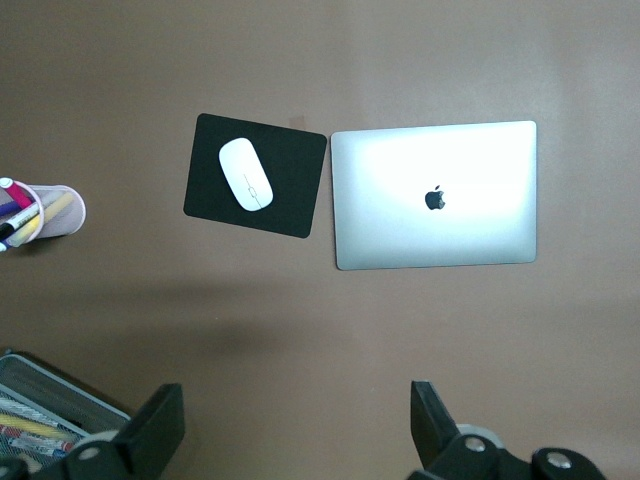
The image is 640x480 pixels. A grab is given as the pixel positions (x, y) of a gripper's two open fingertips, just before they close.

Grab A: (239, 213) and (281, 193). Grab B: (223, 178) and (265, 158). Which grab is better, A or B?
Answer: B

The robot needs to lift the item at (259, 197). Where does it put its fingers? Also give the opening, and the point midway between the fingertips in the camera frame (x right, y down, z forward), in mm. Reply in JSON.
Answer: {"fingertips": [[225, 185], [269, 166]], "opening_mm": 77, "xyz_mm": [-118, -107, 605]}

